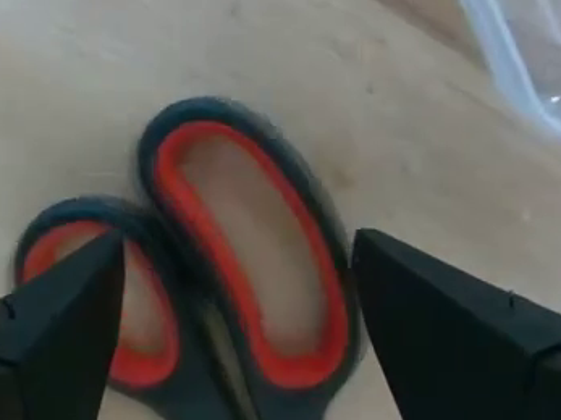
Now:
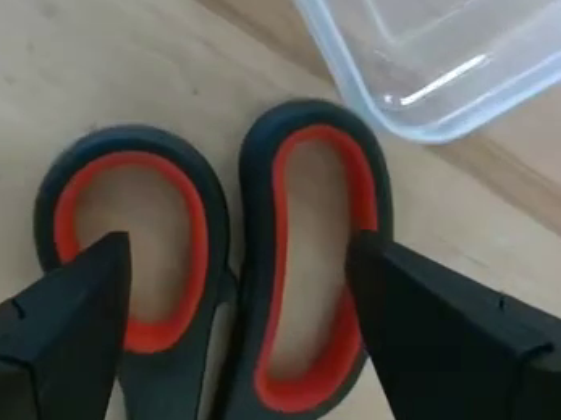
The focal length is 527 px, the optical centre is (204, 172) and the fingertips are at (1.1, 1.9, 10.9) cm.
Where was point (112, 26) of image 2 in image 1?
[293, 27]
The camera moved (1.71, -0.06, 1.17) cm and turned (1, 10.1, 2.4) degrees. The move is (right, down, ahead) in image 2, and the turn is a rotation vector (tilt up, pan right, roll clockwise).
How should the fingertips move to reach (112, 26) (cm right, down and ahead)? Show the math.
In image 1: (293, 27)
Lens distortion: small
With the camera's turn undone = (293, 27) rotated by (-1, -10.1, -2.4) degrees = (193, 37)
Parallax in x = 193 − 112 = 81 px
Pixels from centre = 193 − 204 = -11 px
Depth = (focal length × move right − pixels from centre × move ahead) / parallax = (527 × 1.71 − (-11) × 1.17) / 81 = (901.17 − (-12.87)) / 81 = 914.04 / 81 = 11.3 cm
Right of the camera = (x − centre x) × depth / focal length = (112 − 204) × 11.3 / 527 = -2.0 cm
Down from the camera = (y − centre y) × depth / focal length = (26 − 172) × 11.3 / 527 = -3.1 cm
From the fingertips = (right, down, depth) − fingertips = (-2.0, -3.1, 11.3) − (1.1, 1.9, 10.9) = (-3.1, -5.0, 0.4) cm
If I closed now, would that point be between the fingertips? no
